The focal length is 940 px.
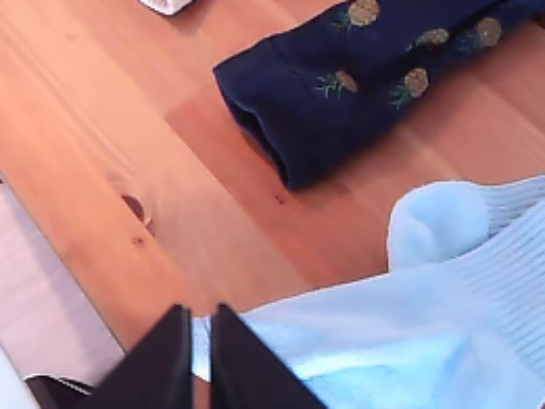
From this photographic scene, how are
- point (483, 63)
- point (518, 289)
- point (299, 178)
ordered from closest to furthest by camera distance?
point (518, 289) → point (299, 178) → point (483, 63)

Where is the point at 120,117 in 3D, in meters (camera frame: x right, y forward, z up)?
(-0.081, 0.498, 0.046)

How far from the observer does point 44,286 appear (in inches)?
49.32

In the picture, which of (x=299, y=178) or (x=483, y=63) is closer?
(x=299, y=178)

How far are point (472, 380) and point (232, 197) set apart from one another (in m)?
0.146

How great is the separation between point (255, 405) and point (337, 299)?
29.6cm

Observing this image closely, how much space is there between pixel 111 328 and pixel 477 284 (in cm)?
16.8

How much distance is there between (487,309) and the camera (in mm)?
420

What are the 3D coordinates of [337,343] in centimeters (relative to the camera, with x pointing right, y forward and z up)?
(2.5, 38.1, -5.4)

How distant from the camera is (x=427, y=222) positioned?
0.432 metres

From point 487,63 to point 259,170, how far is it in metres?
0.131

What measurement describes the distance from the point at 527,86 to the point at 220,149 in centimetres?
15.9

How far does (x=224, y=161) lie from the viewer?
48.2cm

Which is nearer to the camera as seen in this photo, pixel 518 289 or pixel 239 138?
pixel 518 289

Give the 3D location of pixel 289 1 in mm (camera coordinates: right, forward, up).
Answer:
(10, 525, 114)

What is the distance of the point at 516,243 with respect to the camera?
17.23 inches

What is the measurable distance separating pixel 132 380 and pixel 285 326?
279mm

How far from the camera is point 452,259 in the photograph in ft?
1.417

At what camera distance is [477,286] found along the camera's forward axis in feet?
1.396

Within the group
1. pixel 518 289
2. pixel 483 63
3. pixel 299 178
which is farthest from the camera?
pixel 483 63

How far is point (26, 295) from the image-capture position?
125.0cm

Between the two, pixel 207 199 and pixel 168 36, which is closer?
pixel 207 199

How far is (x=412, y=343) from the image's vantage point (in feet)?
1.262
